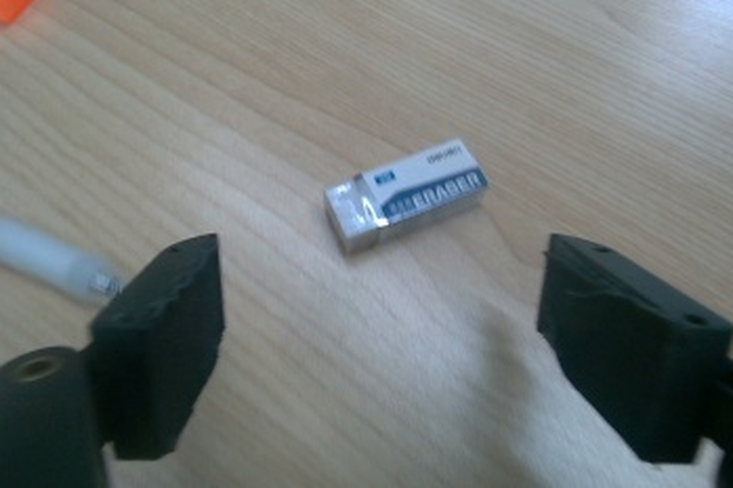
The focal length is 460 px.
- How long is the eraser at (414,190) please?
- About 4.4 cm
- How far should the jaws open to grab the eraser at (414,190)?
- About 1.9 cm
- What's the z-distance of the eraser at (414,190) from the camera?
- About 12.6 cm
